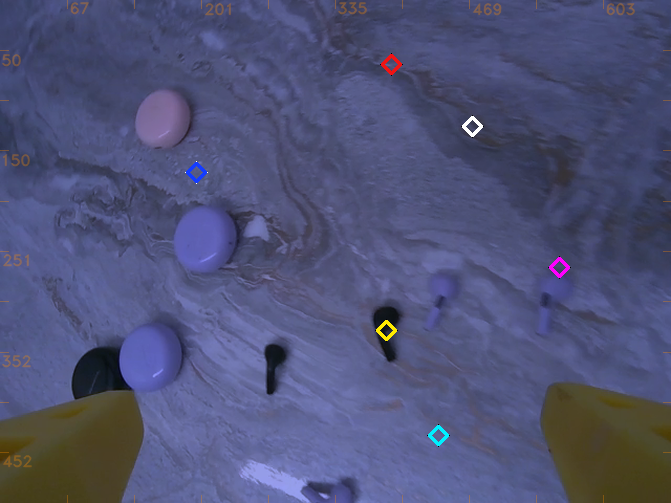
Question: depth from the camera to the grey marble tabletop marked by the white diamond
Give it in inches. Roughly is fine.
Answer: The picture puts the grey marble tabletop marked by the white diamond at a depth of 10 inches.

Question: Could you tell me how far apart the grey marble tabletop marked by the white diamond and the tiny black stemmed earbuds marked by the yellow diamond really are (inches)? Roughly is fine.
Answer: The grey marble tabletop marked by the white diamond and the tiny black stemmed earbuds marked by the yellow diamond sit about 5 inches from each other.

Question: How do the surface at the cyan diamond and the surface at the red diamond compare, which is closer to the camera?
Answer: Comparing the surface at the cyan diamond with the surface at the red diamond, the nearer to the camera is the surface at the cyan diamond.

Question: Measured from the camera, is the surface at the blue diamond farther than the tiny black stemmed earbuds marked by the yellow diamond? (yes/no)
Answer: yes

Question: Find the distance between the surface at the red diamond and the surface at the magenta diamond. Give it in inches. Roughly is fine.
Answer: Straight-line distance, the surface at the red diamond to the surface at the magenta diamond: 7 inches.

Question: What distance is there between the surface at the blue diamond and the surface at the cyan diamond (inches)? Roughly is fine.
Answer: The surface at the cyan diamond lies at a distance from the surface at the blue diamond of about 10 inches.

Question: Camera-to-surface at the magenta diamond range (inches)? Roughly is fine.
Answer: The z-distance from the camera to the surface at the magenta diamond is 9 inches.

